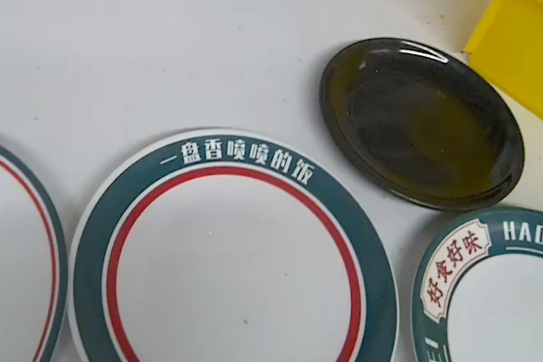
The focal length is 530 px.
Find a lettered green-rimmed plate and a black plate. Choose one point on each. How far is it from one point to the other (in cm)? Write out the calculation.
Lettered green-rimmed plate: at (537, 311), depth ≈ 32.3 cm
Black plate: at (421, 124), depth ≈ 40.0 cm
Offset across the image ≈ 11.2 cm
Depth offset = 40.0 - 32.3 = 7.7 cm
Total distance = √(offset across the image² + depth offset²) = √(11.2² + 7.7²) = 13.6 cm
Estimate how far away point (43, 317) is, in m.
0.266
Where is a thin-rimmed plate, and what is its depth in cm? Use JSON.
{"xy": [232, 278], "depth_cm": 31.1}
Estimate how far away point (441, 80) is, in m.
0.421
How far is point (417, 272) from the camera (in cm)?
31.1
